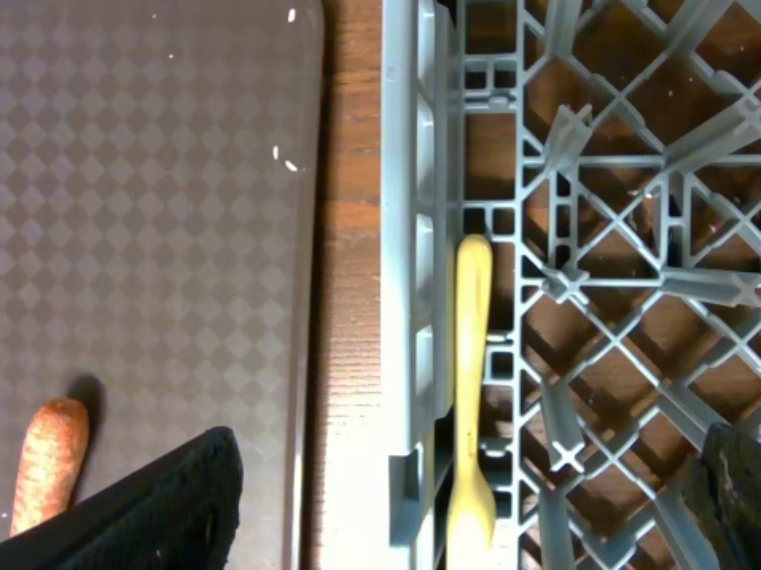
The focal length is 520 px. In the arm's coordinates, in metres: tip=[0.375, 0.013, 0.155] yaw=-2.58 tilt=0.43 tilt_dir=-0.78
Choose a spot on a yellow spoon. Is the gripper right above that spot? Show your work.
Yellow spoon: at (470, 511)
Spot straight below the gripper: (495, 353)
Error right in the image ≈ -0.010 m
Error up in the image ≈ -0.067 m
Image right, in the arm's axes = (cos(yaw), sin(yaw)) = (cos(-2.58), sin(-2.58)) = (-0.846, -0.533)
Image up, in the arm's axes = (-sin(yaw), cos(yaw)) = (0.533, -0.846)
Move = error right * image right + error up * image up = -0.010 * (-0.846, -0.533) + (-0.067) * (0.533, -0.846) = (-0.027, 0.062) m
Target = tip + move = (0.375, 0.013) + (-0.027, 0.062) = (0.348, 0.075) m
Distance to move = sqrt((-0.027)^2 + 0.062^2) = 0.068 m
Lined up (within 0.02 m)? 0.068 >= 0.02, so no
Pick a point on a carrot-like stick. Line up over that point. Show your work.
Carrot-like stick: at (56, 441)
Spot straight below the gripper: (495, 353)
Error right in the image ≈ -0.221 m
Error up in the image ≈ -0.049 m
Image right, in the arm's axes = (cos(yaw), sin(yaw)) = (cos(-2.58), sin(-2.58)) = (-0.846, -0.533)
Image up, in the arm's axes = (-sin(yaw), cos(yaw)) = (0.533, -0.846)
Move = error right * image right + error up * image up = -0.221 * (-0.846, -0.533) + (-0.049) * (0.533, -0.846) = (0.161, 0.159) m
Target = tip + move = (0.375, 0.013) + (0.161, 0.159) = (0.536, 0.172) m
Distance to move = sqrt(0.161^2 + 0.159^2) = 0.226 m
Lined up to begin with (within 0.02 m)? 0.226 >= 0.02, so no
